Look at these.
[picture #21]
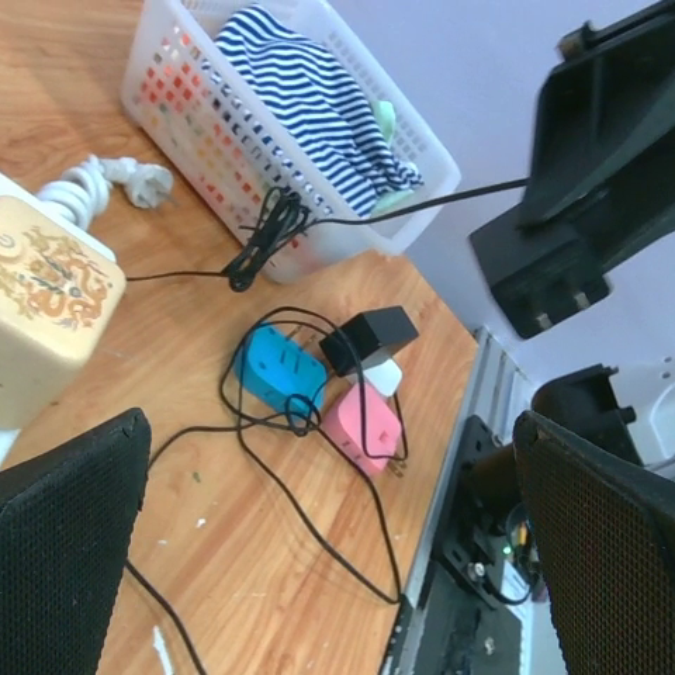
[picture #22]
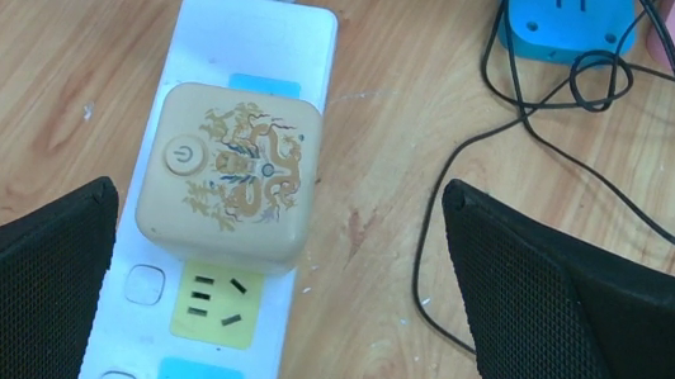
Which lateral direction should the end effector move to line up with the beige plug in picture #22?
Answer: left
